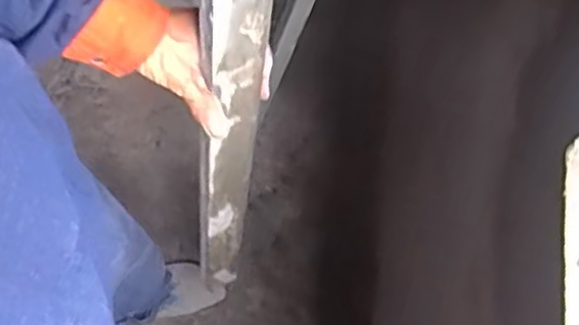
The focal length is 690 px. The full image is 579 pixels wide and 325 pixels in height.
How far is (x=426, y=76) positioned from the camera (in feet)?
4.204

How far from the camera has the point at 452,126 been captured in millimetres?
1282

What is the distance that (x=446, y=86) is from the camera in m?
1.264

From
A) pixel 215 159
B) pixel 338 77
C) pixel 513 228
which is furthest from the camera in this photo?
pixel 338 77

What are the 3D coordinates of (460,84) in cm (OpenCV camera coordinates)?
(31.0, -14.2, 124.6)

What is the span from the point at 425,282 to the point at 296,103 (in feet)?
1.440

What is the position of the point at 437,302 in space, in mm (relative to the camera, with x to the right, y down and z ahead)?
(273, 258, 1289)

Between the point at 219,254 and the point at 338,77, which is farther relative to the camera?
the point at 338,77

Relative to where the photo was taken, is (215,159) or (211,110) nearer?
(211,110)

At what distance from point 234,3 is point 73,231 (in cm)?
21.7

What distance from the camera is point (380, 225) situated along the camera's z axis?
4.406 feet

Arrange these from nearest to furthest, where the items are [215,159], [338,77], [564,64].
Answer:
1. [215,159]
2. [564,64]
3. [338,77]

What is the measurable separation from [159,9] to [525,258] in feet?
2.957

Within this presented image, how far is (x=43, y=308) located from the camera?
1.017 feet

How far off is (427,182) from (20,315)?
109.3cm

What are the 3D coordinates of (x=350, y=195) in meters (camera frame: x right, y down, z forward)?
(0.120, 0.065, 1.369)

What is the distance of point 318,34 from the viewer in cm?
138.0

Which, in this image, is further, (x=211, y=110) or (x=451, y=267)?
(x=451, y=267)

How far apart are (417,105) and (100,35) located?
864 millimetres

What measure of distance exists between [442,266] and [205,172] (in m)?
0.704

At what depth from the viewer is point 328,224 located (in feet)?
4.482

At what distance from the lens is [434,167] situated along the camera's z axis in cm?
131.3

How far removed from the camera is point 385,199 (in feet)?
4.407
